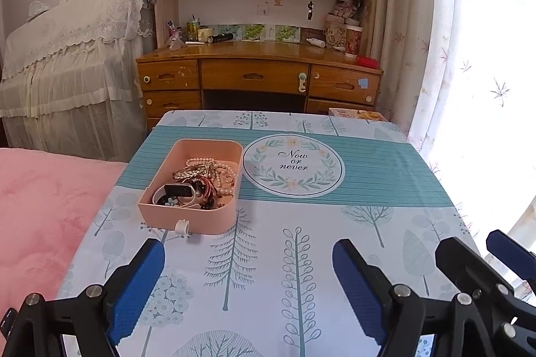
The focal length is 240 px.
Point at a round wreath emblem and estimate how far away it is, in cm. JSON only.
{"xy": [294, 165], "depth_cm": 46.8}
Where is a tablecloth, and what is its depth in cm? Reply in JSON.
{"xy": [335, 318], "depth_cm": 23.4}
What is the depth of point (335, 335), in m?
0.217
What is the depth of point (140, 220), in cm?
35.2
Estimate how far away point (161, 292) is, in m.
0.261
